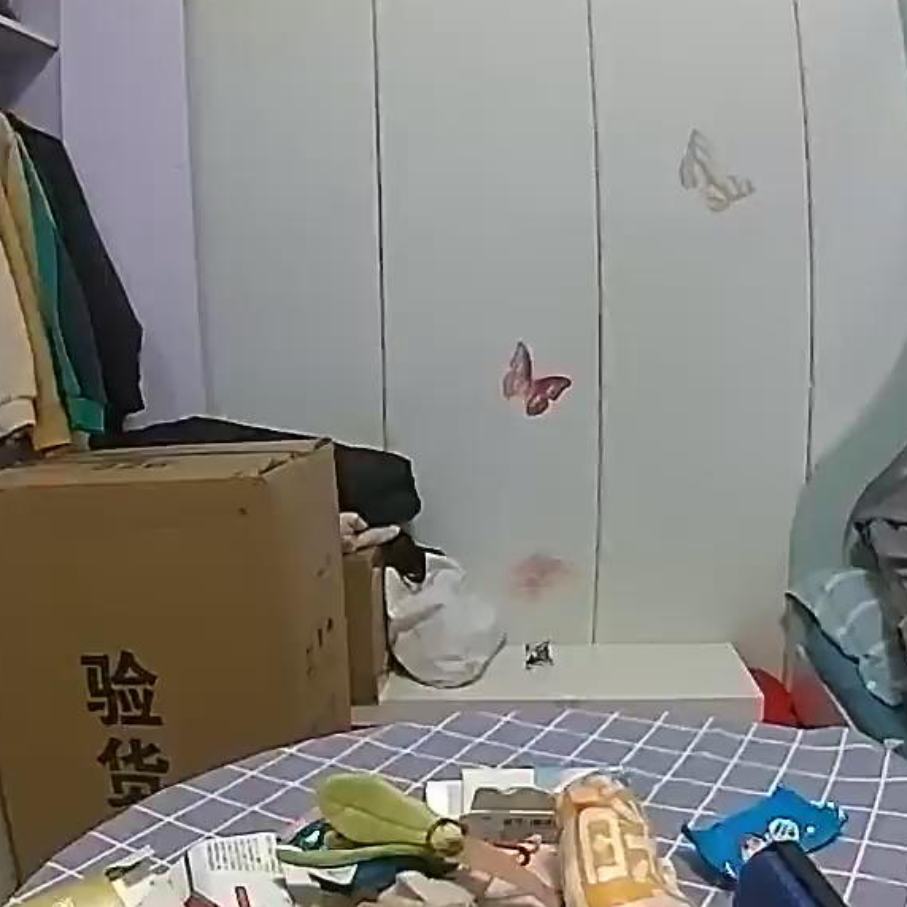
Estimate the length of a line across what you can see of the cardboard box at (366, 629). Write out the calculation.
Real span ≈ 24.7 cm
Endpoints: (362, 553), (371, 702)
Span in the image = sqrt((371 - 362)^2 + (702 - 553)^2) = 149 px
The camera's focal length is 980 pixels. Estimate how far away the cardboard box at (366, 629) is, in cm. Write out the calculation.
Depth = focal length * real span / span in the image = 980 * 24.7 / 149 = 162.5 cm
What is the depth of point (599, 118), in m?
1.598
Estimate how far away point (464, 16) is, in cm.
159.9
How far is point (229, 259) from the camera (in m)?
1.792
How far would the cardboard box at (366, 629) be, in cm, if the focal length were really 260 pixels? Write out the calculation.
Depth = focal length * real span / span in the image = 260 * 24.7 / 149 = 43.1 cm
